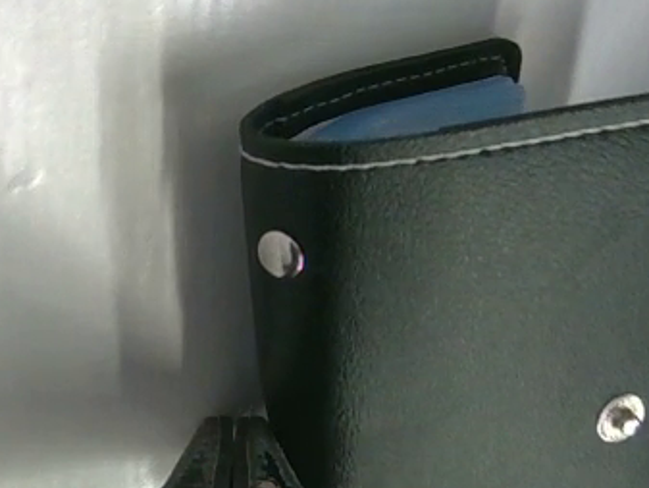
depth difference (point (x=480, y=29) farther than point (x=561, y=249))	29 mm
point (x=2, y=253) z distance from camera	104 mm
lens-to-point (x=197, y=242) distance	124 mm
point (x=151, y=386) distance from viewpoint	129 mm
